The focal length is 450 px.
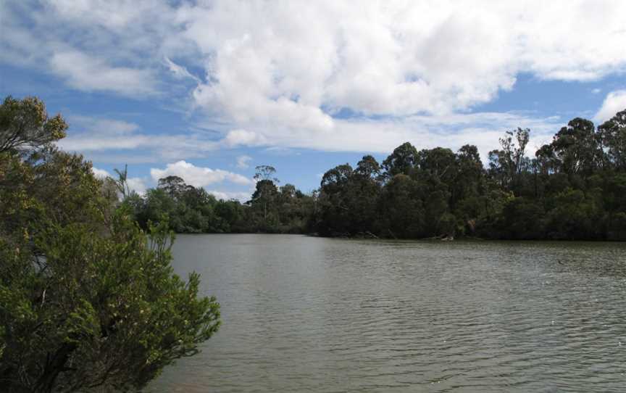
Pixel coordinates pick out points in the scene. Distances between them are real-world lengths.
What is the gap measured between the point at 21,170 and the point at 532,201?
3192 inches

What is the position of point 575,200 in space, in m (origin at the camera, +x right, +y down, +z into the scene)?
(41.08, 0.62, 71.12)

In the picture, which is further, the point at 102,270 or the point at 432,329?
the point at 432,329

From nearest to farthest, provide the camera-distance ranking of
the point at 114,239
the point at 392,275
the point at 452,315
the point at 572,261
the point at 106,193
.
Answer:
the point at 114,239, the point at 106,193, the point at 452,315, the point at 392,275, the point at 572,261

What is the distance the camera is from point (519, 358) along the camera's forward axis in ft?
41.5

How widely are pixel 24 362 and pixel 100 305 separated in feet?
6.32

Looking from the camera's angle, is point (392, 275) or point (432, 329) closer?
point (432, 329)

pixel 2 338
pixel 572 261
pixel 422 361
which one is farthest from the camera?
pixel 572 261

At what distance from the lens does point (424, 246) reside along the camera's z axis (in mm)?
62812

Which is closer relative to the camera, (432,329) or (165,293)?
(165,293)

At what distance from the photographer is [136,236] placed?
8562 millimetres

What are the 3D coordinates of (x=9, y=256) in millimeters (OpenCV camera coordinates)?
(-5687, 1118, 8508)

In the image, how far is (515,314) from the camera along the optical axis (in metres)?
18.2

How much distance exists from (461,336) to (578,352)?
3.35m

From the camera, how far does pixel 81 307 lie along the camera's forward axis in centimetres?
770

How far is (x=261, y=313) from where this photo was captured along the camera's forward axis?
18609mm

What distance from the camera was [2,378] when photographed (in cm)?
796

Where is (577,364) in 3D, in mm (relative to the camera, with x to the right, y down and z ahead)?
(7084, 4487, 12164)

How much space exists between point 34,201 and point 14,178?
1.43 m

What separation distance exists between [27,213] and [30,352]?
480 cm

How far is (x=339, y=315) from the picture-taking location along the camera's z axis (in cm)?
1819

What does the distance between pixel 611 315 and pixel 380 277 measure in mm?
13837

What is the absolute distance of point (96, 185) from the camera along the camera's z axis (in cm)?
1398
